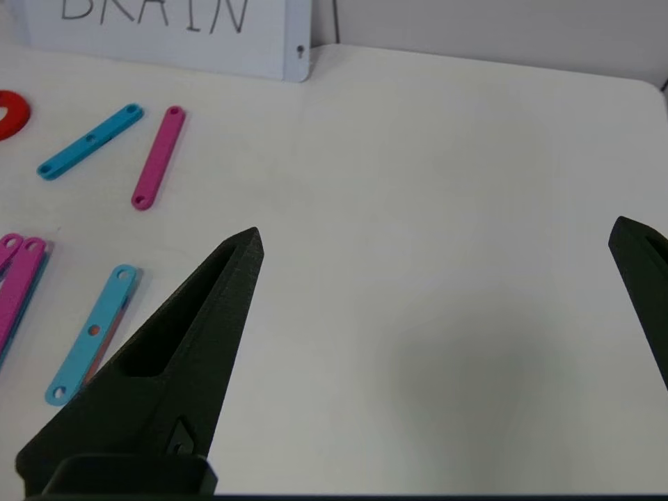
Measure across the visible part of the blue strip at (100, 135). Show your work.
Real span ~ 11.5 cm
Edge pixels: (41, 177), (140, 108)
Apparent span = sqrt((140 - 41)**2 + (177 - 108)**2) = 121 px
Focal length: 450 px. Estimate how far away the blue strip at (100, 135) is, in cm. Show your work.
Distance = focal length * real span / apparent span = 450 * 11.5 / 121 = 42.8 cm
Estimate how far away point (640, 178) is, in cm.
46.5
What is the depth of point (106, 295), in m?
0.374
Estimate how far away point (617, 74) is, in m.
0.532
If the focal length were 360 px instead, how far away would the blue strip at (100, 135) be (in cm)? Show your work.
Distance = focal length * real span / apparent span = 360 * 11.5 / 121 = 34.2 cm
